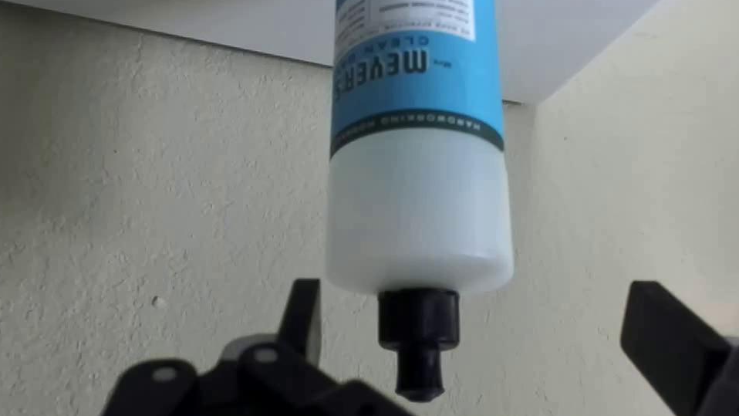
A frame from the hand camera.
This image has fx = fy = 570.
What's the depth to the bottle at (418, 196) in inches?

From the lens, the bottle at (418, 196) is about 6.8 inches away.

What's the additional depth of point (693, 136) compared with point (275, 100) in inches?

The range offset of point (693, 136) beyond point (275, 100) is 4.0 inches.

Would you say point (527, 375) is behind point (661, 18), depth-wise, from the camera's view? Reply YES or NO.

NO

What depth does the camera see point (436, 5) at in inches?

The camera's distance to point (436, 5) comes out to 7.6 inches.

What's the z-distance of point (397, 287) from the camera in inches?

The camera is separated from point (397, 287) by 7.0 inches.

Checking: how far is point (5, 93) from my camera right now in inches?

Point (5, 93) appears at a camera distance of 12.7 inches.

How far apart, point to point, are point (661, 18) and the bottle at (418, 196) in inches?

A straight line from point (661, 18) to the bottle at (418, 196) would be 17.4 inches long.

